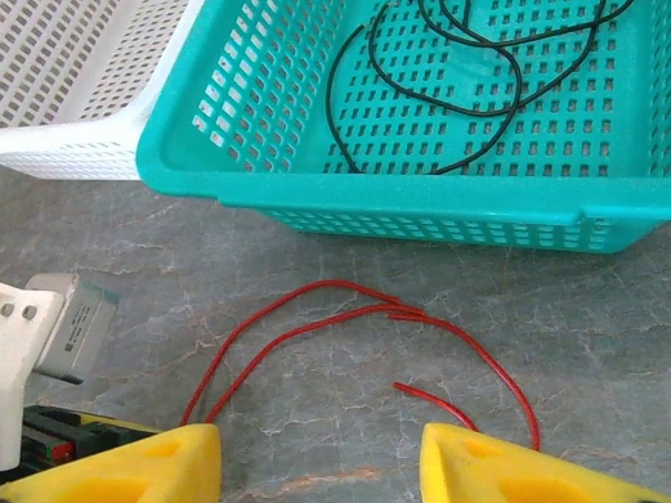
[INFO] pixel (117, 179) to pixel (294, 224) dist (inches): 8
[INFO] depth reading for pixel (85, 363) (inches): 8
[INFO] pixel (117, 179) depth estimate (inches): 16
